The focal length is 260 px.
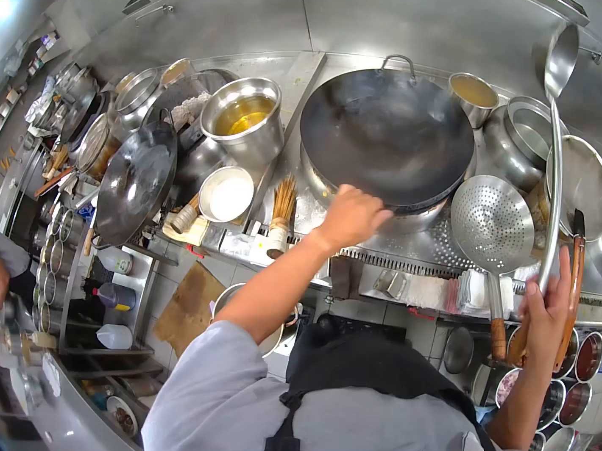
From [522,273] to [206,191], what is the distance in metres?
1.00

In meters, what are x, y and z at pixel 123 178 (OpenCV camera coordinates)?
(-0.716, -0.180, 0.857)

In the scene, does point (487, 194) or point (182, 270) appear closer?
point (487, 194)

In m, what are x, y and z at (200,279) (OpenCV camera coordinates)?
(-0.638, 0.335, 1.528)

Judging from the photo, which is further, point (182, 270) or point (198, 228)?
point (182, 270)

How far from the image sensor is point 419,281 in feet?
1.95

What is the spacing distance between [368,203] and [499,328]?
0.40 meters

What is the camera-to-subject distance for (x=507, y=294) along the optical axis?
47.8 cm

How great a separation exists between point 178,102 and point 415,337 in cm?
168.7

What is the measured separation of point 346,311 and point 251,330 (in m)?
1.07

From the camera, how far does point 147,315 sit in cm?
158.5

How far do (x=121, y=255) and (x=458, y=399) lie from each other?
6.200 ft

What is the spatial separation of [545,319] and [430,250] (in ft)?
1.54

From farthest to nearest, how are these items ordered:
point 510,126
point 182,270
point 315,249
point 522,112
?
point 182,270, point 522,112, point 510,126, point 315,249

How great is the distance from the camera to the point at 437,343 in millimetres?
1185

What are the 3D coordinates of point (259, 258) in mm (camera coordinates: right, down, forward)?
(-115, 88, 703)

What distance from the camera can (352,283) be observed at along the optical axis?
57.2cm

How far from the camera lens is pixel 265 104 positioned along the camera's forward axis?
0.73 metres

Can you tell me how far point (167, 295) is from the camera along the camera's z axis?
1.62 meters

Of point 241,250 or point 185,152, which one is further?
point 185,152

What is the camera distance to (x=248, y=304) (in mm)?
374

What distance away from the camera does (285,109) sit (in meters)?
0.87

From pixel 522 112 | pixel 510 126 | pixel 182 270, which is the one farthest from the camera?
pixel 182 270
